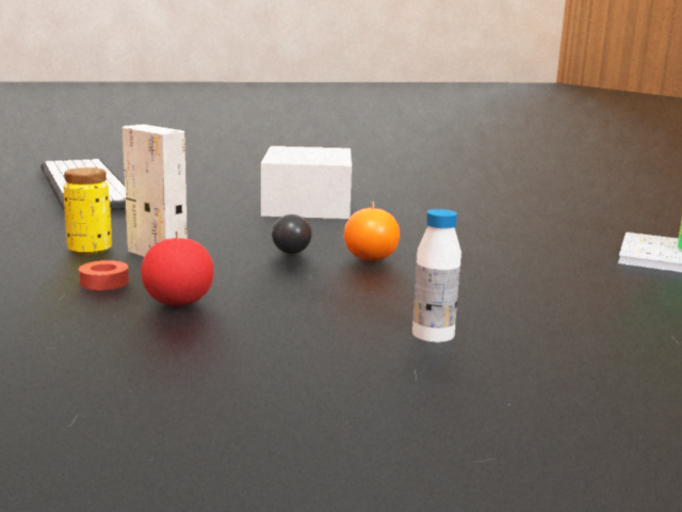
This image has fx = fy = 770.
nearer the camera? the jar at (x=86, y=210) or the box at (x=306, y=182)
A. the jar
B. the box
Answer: A. the jar
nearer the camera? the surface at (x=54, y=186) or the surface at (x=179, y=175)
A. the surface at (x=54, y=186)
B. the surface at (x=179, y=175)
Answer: B. the surface at (x=179, y=175)
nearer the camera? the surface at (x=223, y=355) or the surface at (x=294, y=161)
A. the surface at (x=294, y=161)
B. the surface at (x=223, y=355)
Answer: B. the surface at (x=223, y=355)
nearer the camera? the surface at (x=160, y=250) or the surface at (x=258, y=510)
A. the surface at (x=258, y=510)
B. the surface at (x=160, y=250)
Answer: A. the surface at (x=258, y=510)
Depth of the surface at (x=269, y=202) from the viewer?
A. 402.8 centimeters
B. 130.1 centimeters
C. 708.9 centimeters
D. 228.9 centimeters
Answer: B. 130.1 centimeters
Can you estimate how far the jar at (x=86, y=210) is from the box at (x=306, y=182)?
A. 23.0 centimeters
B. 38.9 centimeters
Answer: B. 38.9 centimeters
